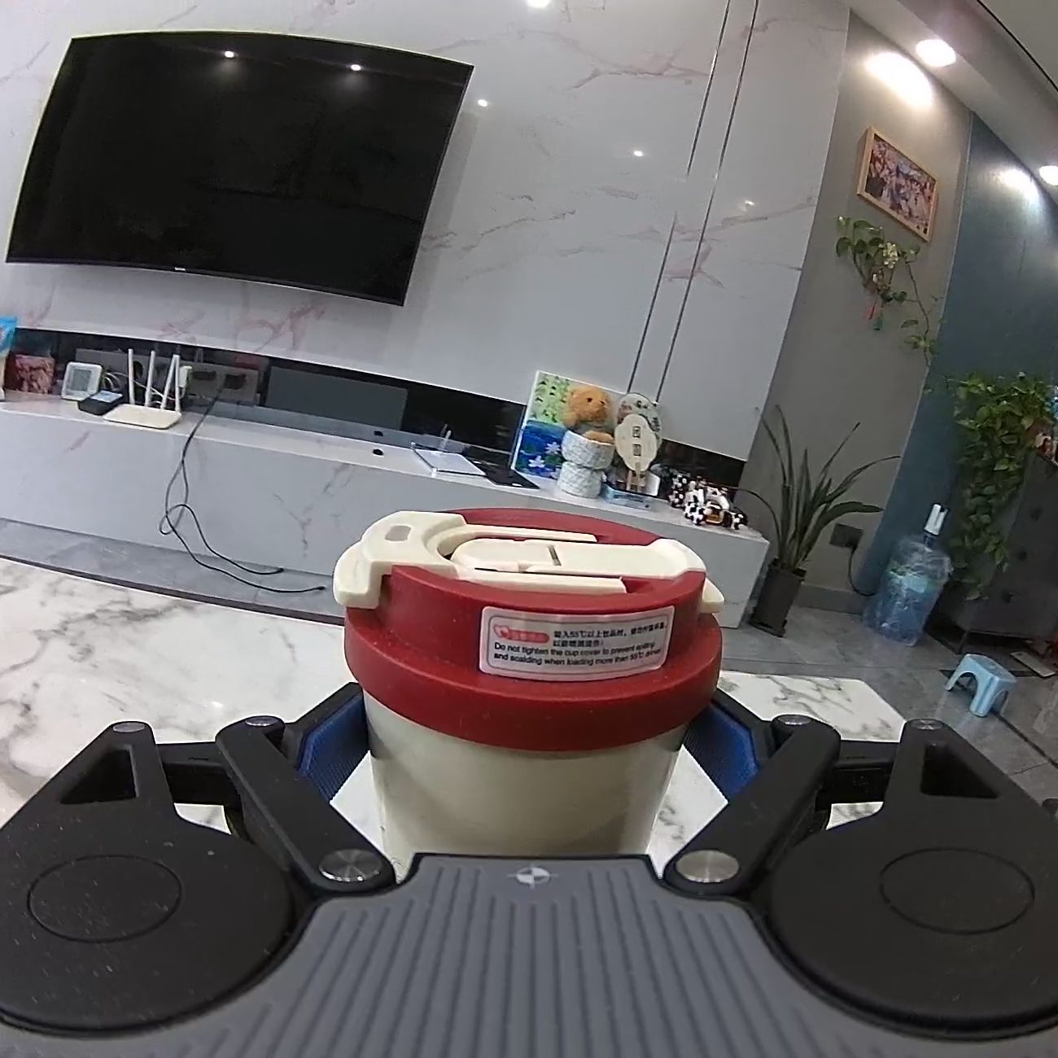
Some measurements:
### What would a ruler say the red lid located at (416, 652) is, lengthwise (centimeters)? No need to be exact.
7cm

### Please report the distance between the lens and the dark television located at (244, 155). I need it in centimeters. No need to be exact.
120cm

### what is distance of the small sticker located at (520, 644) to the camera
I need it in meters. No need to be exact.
0.09m

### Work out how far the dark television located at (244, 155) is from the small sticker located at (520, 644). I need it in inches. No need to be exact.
66in

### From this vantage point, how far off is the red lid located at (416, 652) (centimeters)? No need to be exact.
10cm

